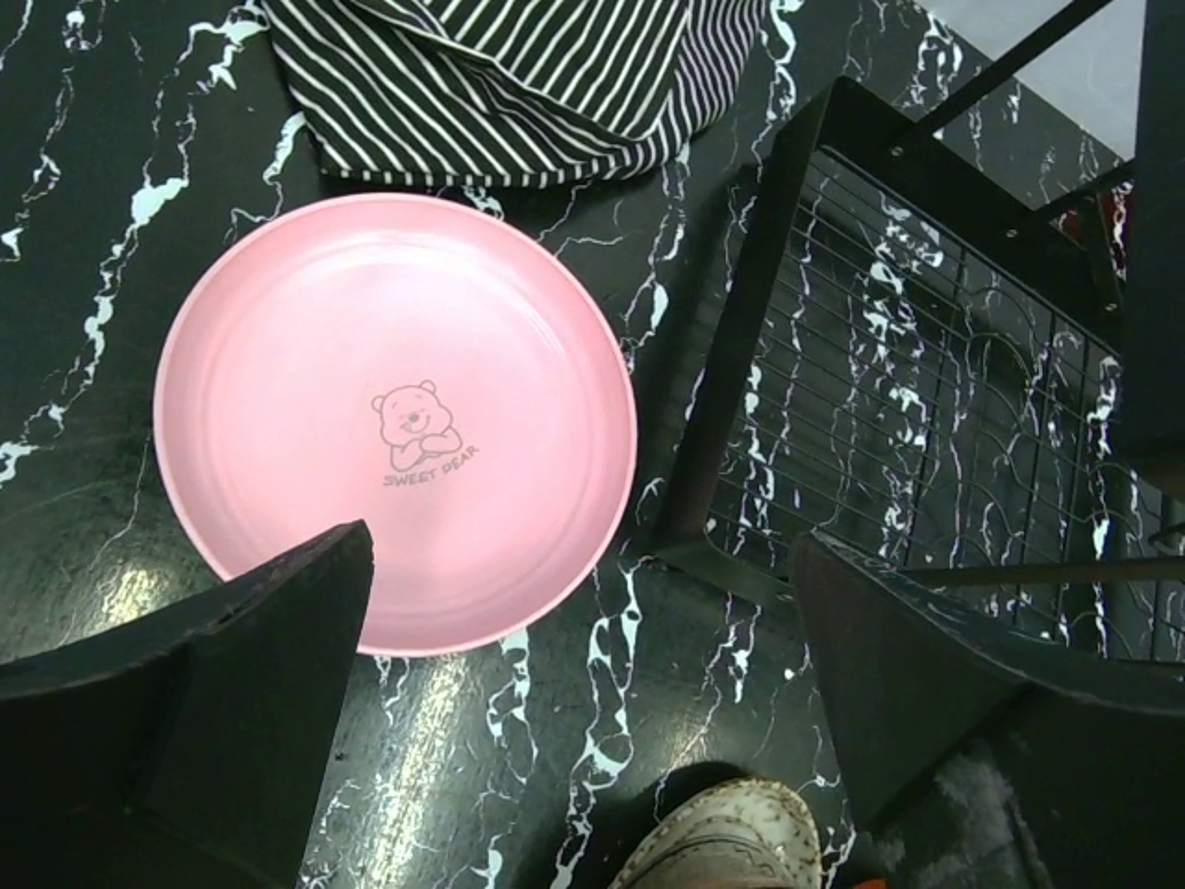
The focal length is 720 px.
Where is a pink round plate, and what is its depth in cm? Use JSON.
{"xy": [389, 362], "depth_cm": 32.5}
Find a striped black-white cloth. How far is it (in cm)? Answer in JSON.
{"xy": [532, 93], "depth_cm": 31.7}
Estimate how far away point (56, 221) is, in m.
0.288
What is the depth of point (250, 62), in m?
0.331
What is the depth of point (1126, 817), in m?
0.061
